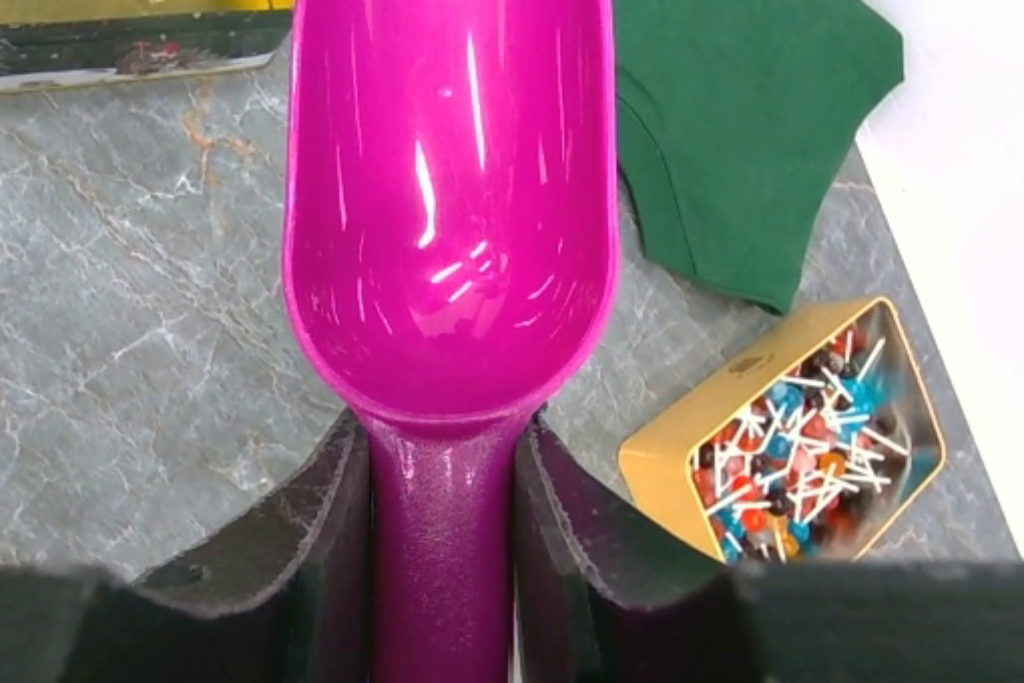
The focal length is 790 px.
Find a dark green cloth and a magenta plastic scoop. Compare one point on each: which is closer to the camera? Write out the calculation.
Dark green cloth: at (755, 65), depth ≈ 45.6 cm
Magenta plastic scoop: at (448, 256), depth ≈ 14.5 cm
Depths: 14.5 < 45.6
Closer: magenta plastic scoop
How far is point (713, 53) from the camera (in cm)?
44.3
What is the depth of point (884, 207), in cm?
55.5
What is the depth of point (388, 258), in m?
0.144
